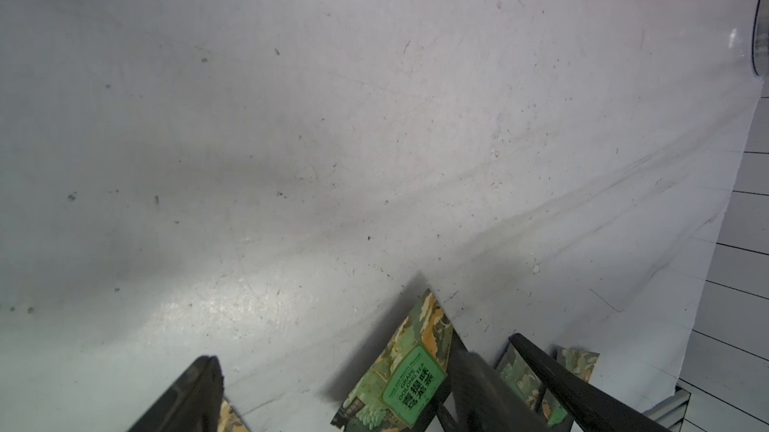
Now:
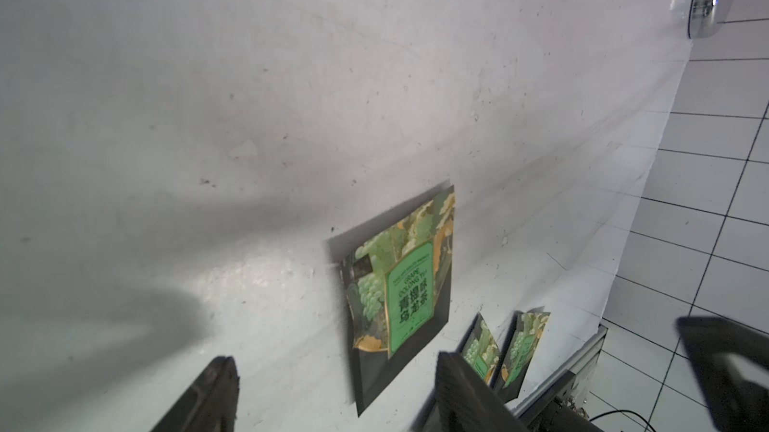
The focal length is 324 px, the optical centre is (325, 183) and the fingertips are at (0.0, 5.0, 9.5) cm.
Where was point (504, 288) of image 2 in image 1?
[539, 317]
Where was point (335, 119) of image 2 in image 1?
[372, 153]
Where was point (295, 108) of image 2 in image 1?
[342, 145]
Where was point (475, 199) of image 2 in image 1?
[499, 226]
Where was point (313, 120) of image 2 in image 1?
[355, 153]
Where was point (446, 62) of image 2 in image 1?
[465, 109]
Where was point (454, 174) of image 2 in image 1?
[478, 201]
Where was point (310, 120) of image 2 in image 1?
[352, 154]
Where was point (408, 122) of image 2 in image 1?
[432, 156]
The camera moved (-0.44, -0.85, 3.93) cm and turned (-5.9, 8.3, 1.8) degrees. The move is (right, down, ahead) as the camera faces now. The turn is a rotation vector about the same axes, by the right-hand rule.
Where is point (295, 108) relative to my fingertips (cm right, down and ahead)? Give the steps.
In image 1: (342, 145)
Lens distortion: small
Without the rotation = (342, 145) rotated by (5.9, -8.3, -1.8) degrees = (293, 111)
Parallax in y = 111 - 108 = 3 px, too small to triangulate
Estimated depth ~ 10.4 cm
Right of the camera = (x - centre x) * depth / focal length = (295 - 325) * 10.4 / 324 = -1.0 cm
Down from the camera = (y - centre y) * depth / focal length = (108 - 183) * 10.4 / 324 = -2.4 cm
Offset = (right, down, depth) - fingertips = (-1.0, -2.4, 10.4) - (0.0, 5.0, 9.5) = (-1.0, -7.4, 0.9) cm
Between the fingers? no
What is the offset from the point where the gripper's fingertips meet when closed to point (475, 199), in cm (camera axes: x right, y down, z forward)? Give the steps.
In image 1: (499, 226)
Lens distortion: small
Without the rotation = (499, 226) rotated by (5.9, -8.3, -1.8) degrees = (442, 186)
Parallax in x = 442 - 475 = -33 px
Pixels from centre = 442 - 325 = 117 px
Depth = (focal length * move right - pixels from centre * move ahead) / parallax = (324 * (-0.44) - 117 * 3.93) / (-33) = (-142.56 - 459.81) / (-33) = -602.37 / (-33) = 18.3 cm
Right of the camera = (x - centre x) * depth / focal length = (475 - 325) * 18.3 / 324 = 8.5 cm
Down from the camera = (y - centre y) * depth / focal length = (199 - 183) * 18.3 / 324 = 0.9 cm
Offset = (right, down, depth) - fingertips = (8.5, 0.9, 18.3) - (0.0, 5.0, 9.5) = (8.5, -4.1, 8.8) cm
Between the fingers? no
